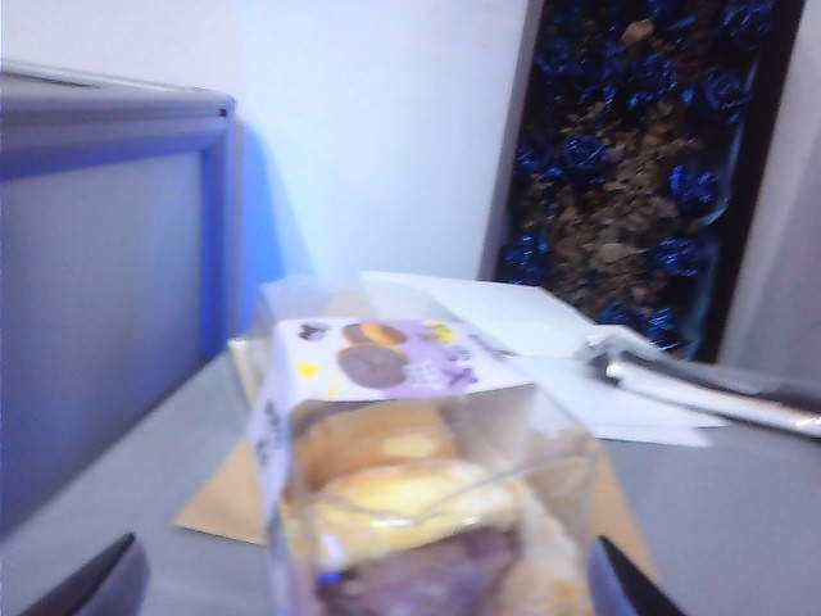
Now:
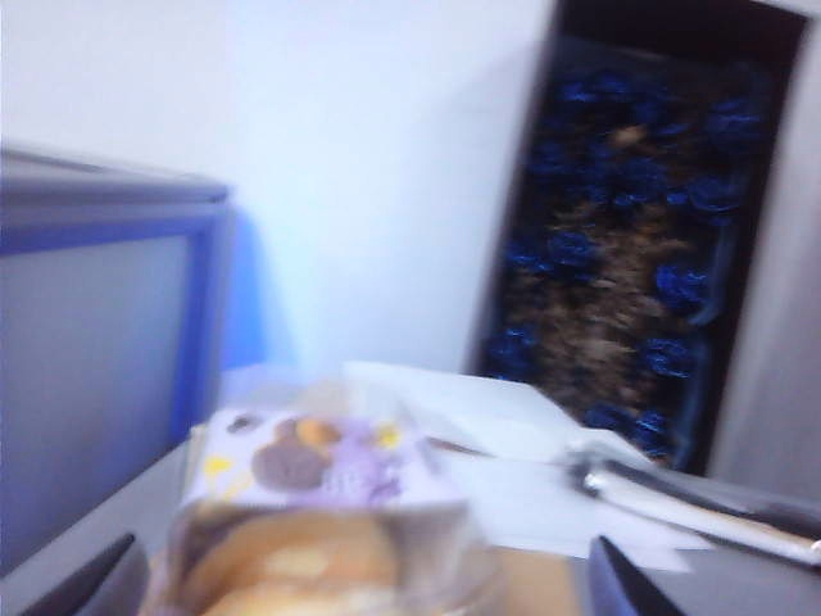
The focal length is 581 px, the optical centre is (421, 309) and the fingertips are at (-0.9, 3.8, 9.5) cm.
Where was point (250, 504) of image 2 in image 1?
[352, 400]
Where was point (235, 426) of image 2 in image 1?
[306, 333]
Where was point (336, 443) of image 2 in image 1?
[404, 342]
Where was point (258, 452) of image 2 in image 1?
[340, 354]
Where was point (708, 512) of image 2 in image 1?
[721, 394]
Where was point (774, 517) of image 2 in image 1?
[782, 396]
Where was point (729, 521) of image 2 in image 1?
[740, 401]
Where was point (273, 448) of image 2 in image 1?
[352, 350]
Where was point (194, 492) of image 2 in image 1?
[297, 393]
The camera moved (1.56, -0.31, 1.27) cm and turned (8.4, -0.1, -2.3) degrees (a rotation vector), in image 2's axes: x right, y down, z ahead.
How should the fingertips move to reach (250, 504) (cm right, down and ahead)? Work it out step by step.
Match in image 1: (352, 400)
Lens distortion: small
Corrected for the turn = (352, 400) rotated by (-8.4, 0.1, 2.3) degrees = (345, 487)
Parallax in x = 345 − 250 = 95 px
Pixels from centre = 345 − 421 = -76 px
Depth = (focal length × move right − pixels from centre × move ahead) ÷ parallax = (581 × 1.56 − (-76) × 1.27) ÷ 95 = (906.36 − (-96.52)) ÷ 95 = 1002.88 ÷ 95 = 10.6 cm
Right of the camera = (x − centre x) × depth ÷ focal length = (250 − 421) × 10.6 ÷ 581 = -3.1 cm
Down from the camera = (y − centre y) × depth ÷ focal length = (504 − 309) × 10.6 ÷ 581 = 3.6 cm
Offset = (right, down, depth) − fingertips = (-3.1, 3.6, 10.6) − (-0.9, 3.8, 9.5) = (-2.2, -0.2, 1.1) cm
Between the fingers? maybe
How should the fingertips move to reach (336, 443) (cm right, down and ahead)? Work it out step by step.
Match in image 1: (404, 342)
Lens distortion: small
Corrected for the turn = (404, 342) rotated by (-8.4, 0.1, 2.3) degrees = (402, 428)
Parallax in x = 402 − 336 = 66 px
Pixels from centre = 402 − 421 = -19 px
Depth = (focal length × move right − pixels from centre × move ahead) ÷ parallax = (581 × 1.56 − (-19) × 1.27) ÷ 66 = (906.36 − (-24.13)) ÷ 66 = 930.49 ÷ 66 = 14.1 cm
Right of the camera = (x − centre x) × depth ÷ focal length = (336 − 421) × 14.1 ÷ 581 = -2.1 cm
Down from the camera = (y − centre y) × depth ÷ focal length = (443 − 309) × 14.1 ÷ 581 = 3.3 cm
Offset = (right, down, depth) − fingertips = (-2.1, 3.3, 14.1) − (-0.9, 3.8, 9.5) = (-1.2, -0.5, 4.6) cm
Between the fingers? no
